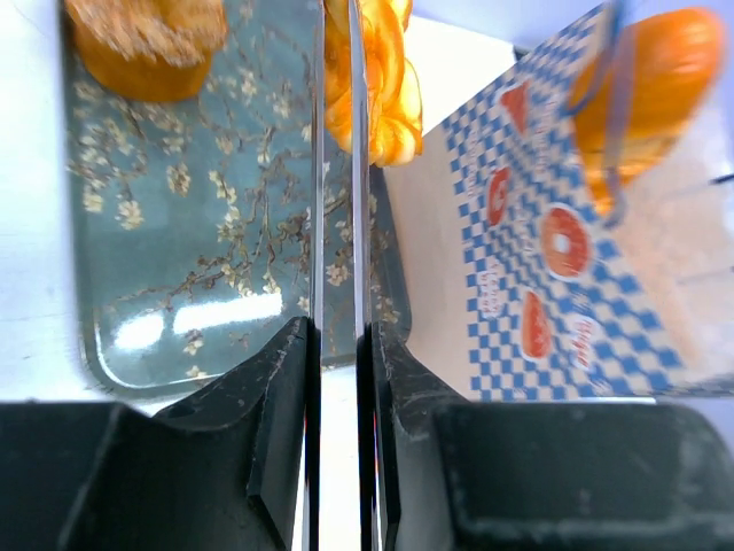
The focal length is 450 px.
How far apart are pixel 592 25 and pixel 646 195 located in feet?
0.56

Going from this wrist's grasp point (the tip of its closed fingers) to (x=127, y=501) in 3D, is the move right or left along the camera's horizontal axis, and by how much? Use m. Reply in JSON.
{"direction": "left", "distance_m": 0.016}

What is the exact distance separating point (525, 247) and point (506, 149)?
92 mm

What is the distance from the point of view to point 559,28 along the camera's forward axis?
735mm

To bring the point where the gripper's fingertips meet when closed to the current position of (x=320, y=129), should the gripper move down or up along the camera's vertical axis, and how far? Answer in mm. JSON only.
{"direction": "up", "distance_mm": 75}

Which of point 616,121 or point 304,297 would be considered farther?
point 304,297

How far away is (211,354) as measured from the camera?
1.279 feet

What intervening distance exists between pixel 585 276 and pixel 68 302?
376mm

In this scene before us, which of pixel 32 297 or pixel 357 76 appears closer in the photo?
pixel 357 76

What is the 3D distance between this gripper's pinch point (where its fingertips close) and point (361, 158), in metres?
0.07

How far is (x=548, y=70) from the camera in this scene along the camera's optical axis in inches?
12.44

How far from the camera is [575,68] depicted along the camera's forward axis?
284mm

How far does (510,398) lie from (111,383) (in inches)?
12.36

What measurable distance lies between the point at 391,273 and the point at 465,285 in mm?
100

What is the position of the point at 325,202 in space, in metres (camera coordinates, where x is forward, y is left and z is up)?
(0.175, 0.013, 0.030)

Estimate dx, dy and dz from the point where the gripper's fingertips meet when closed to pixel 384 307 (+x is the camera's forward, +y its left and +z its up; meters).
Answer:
(0.340, -0.034, -0.013)

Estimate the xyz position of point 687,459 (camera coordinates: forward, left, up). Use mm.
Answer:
(31, -23, -13)

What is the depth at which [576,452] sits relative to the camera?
32 mm

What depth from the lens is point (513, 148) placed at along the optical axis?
361mm

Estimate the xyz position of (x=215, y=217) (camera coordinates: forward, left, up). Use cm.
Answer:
(41.7, 13.3, 5.8)

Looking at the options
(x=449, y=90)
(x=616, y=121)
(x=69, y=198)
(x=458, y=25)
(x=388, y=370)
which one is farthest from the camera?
(x=458, y=25)

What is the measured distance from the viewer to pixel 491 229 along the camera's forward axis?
0.40 m

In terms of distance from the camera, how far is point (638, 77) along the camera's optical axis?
0.800 feet

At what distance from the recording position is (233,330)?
0.40m

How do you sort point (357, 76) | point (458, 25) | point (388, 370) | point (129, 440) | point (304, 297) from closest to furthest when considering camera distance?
point (129, 440) < point (388, 370) < point (357, 76) < point (304, 297) < point (458, 25)

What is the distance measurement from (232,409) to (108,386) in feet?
1.07

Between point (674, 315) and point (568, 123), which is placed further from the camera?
point (674, 315)
